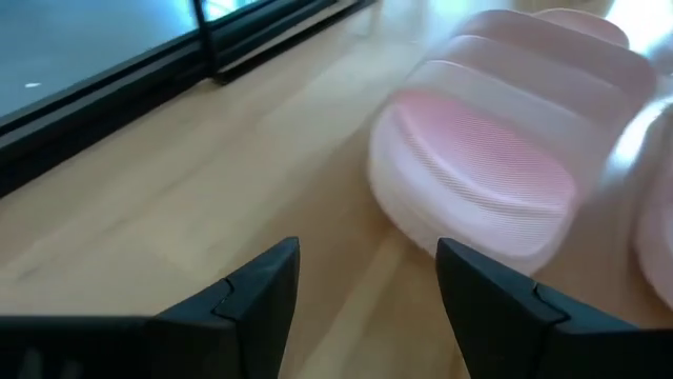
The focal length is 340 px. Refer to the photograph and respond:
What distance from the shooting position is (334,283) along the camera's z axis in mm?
137

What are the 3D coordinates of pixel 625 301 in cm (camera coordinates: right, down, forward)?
(12.3, 4.7, 14.6)

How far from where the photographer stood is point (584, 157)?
0.132 meters

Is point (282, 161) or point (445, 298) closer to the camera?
point (445, 298)

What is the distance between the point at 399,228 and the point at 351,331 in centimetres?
5.2

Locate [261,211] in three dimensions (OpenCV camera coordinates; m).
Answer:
(-0.036, 0.008, 0.155)

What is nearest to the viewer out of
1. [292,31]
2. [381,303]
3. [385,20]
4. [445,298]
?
[445,298]

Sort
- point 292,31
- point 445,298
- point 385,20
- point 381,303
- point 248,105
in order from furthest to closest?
point 385,20, point 292,31, point 248,105, point 381,303, point 445,298

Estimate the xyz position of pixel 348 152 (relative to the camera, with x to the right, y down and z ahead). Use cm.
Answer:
(0.5, -2.3, 18.7)

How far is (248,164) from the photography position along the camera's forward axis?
173 millimetres

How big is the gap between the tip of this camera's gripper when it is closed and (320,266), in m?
0.038

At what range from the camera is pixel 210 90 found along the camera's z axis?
0.210 metres

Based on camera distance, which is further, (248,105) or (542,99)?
(248,105)

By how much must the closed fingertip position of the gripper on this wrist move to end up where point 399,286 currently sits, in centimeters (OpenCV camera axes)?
(1.4, 1.9, 2.9)

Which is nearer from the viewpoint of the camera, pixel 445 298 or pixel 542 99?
pixel 445 298

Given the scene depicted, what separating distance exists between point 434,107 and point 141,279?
14.1 cm

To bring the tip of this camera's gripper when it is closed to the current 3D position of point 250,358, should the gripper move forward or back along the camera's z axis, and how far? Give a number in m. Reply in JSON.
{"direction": "back", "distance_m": 0.046}

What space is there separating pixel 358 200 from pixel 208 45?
0.424 feet

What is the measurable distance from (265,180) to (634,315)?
0.172 metres

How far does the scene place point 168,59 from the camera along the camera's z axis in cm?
18.7

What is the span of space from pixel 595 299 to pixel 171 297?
0.569 feet

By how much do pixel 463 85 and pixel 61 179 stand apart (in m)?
0.186

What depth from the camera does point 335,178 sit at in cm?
17.3

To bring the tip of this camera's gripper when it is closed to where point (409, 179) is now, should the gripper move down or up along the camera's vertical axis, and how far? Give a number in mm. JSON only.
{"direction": "up", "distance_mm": 25}

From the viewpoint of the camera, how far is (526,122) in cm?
13.7

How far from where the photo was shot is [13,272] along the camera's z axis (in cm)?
12.6

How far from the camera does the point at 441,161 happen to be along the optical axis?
0.493 feet
